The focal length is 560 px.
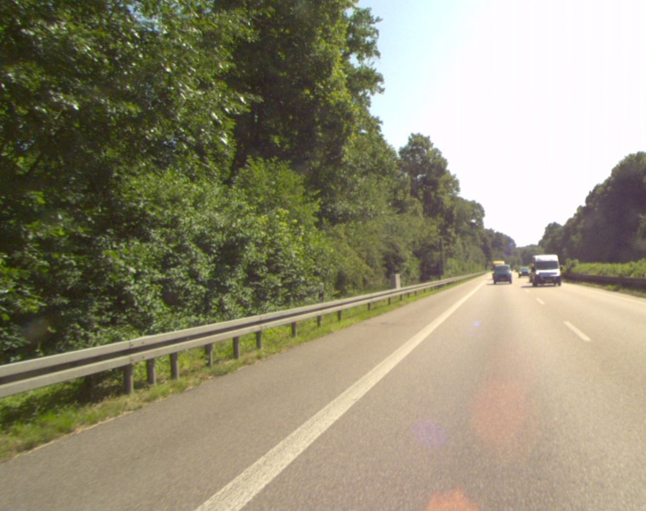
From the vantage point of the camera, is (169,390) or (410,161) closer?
(169,390)

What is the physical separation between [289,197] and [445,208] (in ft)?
184

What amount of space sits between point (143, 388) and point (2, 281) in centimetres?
214

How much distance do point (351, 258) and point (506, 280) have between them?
31.8 meters

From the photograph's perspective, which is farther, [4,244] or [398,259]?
[398,259]

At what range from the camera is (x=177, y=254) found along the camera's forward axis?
44.1ft

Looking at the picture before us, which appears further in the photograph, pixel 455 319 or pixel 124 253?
pixel 455 319

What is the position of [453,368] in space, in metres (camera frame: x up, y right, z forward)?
(-1.90, 2.19, 9.22)

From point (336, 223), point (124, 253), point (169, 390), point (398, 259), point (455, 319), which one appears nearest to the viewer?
point (169, 390)

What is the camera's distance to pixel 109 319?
11608 mm

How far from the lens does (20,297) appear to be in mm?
9335

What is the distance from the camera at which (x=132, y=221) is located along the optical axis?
13.1 m

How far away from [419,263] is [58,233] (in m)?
36.2

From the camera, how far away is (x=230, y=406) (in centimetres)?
799

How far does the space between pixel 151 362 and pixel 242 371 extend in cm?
207

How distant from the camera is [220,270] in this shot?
14965mm

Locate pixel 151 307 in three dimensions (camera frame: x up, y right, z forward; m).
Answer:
(-1.01, -2.97, 12.18)

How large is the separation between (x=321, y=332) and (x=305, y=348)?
2389mm

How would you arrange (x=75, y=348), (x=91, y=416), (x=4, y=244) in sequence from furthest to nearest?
(x=75, y=348), (x=4, y=244), (x=91, y=416)

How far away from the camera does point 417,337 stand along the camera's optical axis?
13911 millimetres

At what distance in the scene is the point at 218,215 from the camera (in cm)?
1633

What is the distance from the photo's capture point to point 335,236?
25.1 metres

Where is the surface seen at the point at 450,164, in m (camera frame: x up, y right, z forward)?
(12.96, 18.16, 78.68)
